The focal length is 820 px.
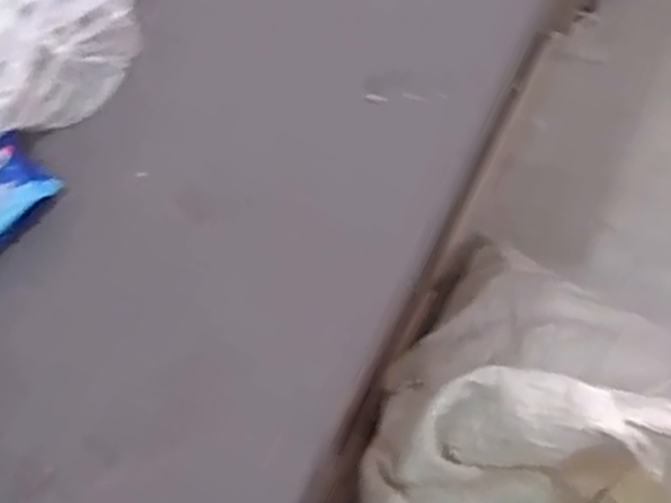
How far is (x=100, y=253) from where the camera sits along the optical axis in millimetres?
654

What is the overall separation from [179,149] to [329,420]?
252mm

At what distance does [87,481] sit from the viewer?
1.981 feet

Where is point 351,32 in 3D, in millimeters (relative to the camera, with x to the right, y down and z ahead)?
(14, -191, 690)

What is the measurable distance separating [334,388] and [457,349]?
591 millimetres

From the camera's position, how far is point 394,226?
0.639 meters

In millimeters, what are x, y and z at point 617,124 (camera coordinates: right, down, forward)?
(514, -235, 1474)

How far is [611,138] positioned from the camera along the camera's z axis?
147.6 cm

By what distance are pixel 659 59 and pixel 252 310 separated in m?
1.101

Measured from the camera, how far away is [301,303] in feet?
2.102

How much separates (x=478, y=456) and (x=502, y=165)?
0.686 metres

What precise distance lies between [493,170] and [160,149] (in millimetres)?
802

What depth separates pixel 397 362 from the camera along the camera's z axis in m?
1.214

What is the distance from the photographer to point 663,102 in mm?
1441

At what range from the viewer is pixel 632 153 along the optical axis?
4.785ft

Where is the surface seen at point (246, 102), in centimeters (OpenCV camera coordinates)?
(-7.6, -13.0, 69.0)

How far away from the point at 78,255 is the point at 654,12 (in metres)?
1.186

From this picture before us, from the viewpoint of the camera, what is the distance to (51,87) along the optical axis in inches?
26.67
